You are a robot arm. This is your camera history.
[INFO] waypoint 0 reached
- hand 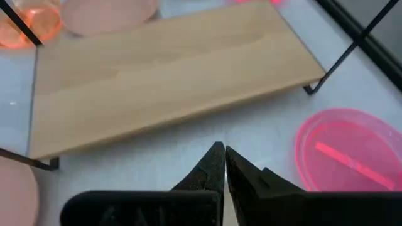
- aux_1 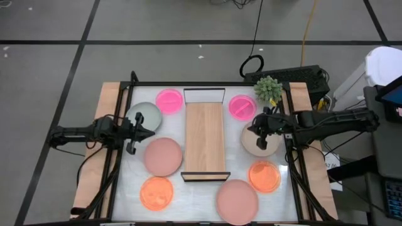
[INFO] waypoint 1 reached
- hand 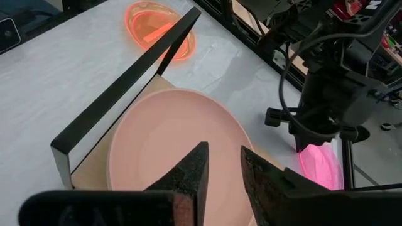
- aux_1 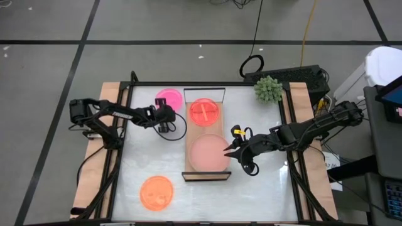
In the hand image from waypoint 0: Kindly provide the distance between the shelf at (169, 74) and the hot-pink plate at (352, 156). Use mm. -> 270 mm
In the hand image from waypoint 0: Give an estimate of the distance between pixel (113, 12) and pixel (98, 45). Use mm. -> 148 mm
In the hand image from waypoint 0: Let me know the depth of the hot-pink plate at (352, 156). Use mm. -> 271 mm
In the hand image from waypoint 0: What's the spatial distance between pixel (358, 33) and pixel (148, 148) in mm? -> 411 mm
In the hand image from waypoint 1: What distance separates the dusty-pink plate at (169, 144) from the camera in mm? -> 254 mm
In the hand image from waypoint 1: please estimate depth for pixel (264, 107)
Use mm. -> 499 mm
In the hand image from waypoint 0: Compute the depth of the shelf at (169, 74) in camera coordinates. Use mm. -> 286 mm
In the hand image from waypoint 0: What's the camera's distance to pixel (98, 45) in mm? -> 316 mm
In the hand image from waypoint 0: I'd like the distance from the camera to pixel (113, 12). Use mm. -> 420 mm
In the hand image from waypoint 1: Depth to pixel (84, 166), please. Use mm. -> 224 mm
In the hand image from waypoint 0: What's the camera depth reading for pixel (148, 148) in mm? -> 281 mm
